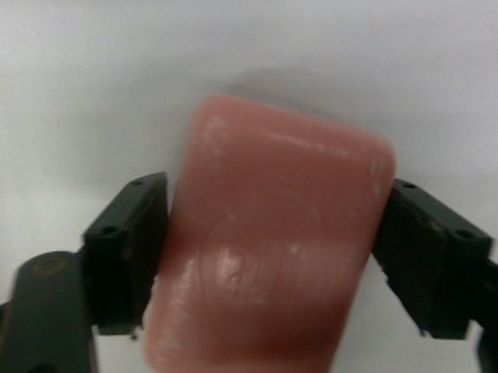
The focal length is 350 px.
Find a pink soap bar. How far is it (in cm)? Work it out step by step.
Position in the image: (286, 179)
Endpoints: (169, 228), (360, 273)
Size in the image = √((360 − 169)² + (273 − 228)²) = 196 px
Physical size ≈ 4.4 cm
Depth = focal length × physical size / size in the image = 350 × 4.4 / 196 = 7.9 cm
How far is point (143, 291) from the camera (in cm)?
7.1
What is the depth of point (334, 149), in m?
0.07
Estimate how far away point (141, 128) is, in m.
0.11
